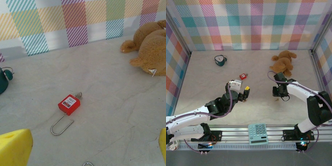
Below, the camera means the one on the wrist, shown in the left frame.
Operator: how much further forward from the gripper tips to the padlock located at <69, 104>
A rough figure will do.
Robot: Around 24 cm to go.
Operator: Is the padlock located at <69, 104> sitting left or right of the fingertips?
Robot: Easy: left.
